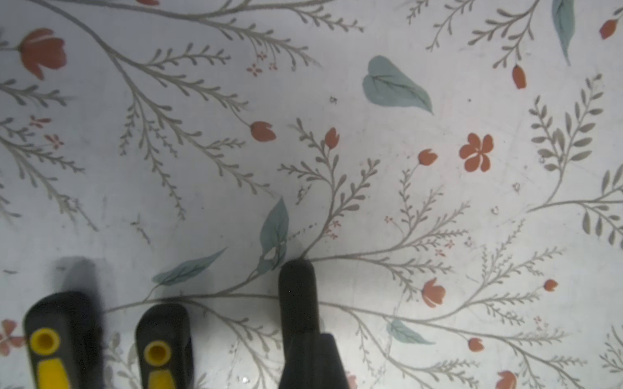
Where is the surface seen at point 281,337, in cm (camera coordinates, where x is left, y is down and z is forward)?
(1.2, 5.3, 11.0)

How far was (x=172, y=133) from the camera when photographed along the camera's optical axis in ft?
0.332

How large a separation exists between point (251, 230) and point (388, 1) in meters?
0.101

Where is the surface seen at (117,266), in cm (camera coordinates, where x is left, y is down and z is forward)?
(7.2, 2.5, 10.1)

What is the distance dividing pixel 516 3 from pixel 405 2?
0.166 ft

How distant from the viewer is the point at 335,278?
0.112 meters

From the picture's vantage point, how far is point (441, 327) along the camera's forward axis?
120 mm

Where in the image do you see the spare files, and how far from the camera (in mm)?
[53, 372], 86 mm

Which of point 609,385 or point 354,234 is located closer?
point 354,234

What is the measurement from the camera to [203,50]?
10.2 centimetres

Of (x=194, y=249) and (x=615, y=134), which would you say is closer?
(x=194, y=249)

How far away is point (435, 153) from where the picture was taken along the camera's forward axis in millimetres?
116

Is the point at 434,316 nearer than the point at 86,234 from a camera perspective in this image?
No

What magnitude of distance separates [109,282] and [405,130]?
4.99 inches

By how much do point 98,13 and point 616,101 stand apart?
0.715 feet

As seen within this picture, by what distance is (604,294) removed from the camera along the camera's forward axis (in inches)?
5.15

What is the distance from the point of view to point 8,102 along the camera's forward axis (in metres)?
0.093

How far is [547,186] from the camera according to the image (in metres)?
0.124
